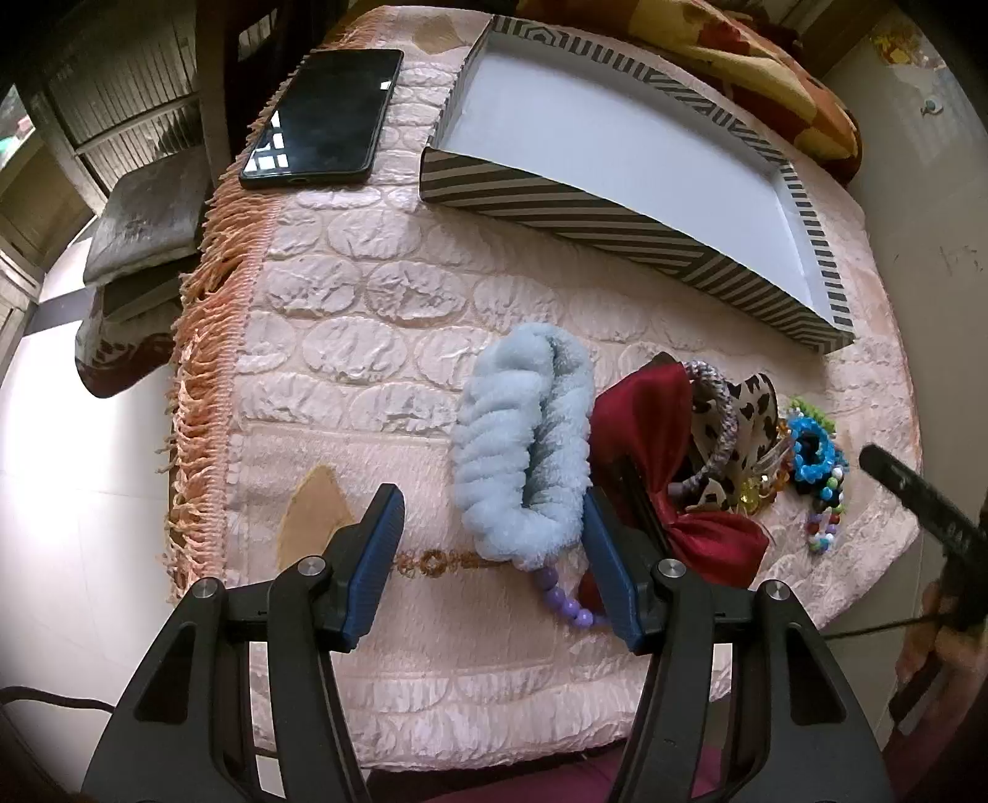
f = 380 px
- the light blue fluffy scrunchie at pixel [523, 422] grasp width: 0.043 meters.
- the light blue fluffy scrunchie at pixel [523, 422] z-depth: 0.114 meters.
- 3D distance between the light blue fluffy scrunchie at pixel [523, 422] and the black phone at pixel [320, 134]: 0.191 meters.
